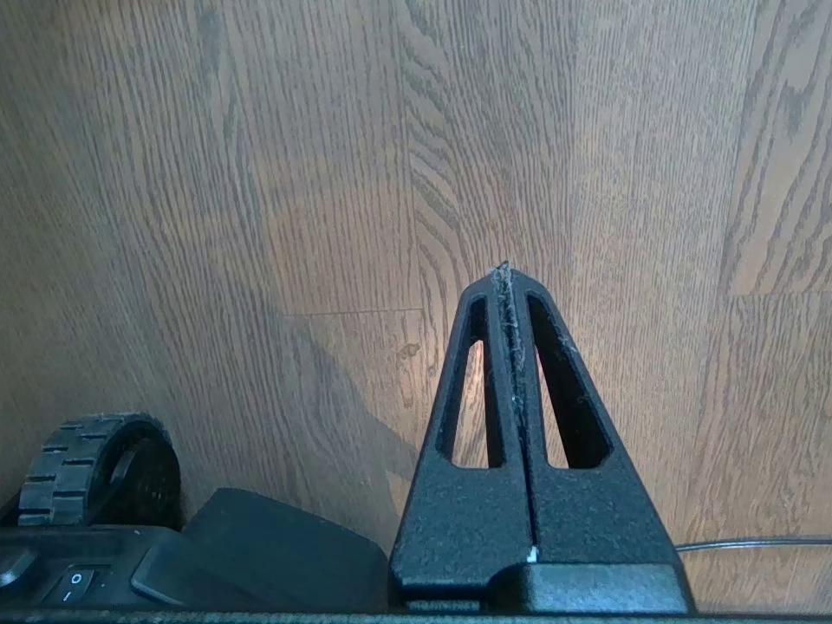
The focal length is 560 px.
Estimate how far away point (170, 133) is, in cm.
42.5
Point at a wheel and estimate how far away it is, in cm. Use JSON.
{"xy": [104, 471], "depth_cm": 43.9}
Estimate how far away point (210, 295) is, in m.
0.480
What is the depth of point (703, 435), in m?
0.514
